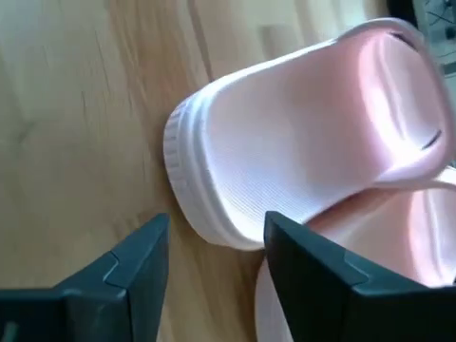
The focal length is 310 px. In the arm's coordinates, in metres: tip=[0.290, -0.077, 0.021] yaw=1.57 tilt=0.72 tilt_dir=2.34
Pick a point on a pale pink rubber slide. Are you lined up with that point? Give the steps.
Pale pink rubber slide: pixel (320, 126)
Spot straight below the gripper: (172, 220)
Error right in the picture: about 0.083 m
Error up in the picture: about 0.051 m
Picture right, in the arm's axes = (cos(yaw), sin(yaw)) = (cos(1.57), sin(1.57)) = (0.001, 1.000)
Picture up, in the arm's axes = (-sin(yaw), cos(yaw)) = (-1.000, 0.001)
Move = error right * picture right + error up * picture up = 0.083 * (0.001, 1.000) + 0.051 * (-1.000, 0.001) = (-0.051, 0.083) m
Target = tip + move = (0.290, -0.077) + (-0.051, 0.083) = (0.239, 0.006) m
Distance to move = sqrt((-0.051)^2 + 0.083^2) = 0.097 m
Lined up (within 0.02 m)? 0.097 >= 0.02, so no
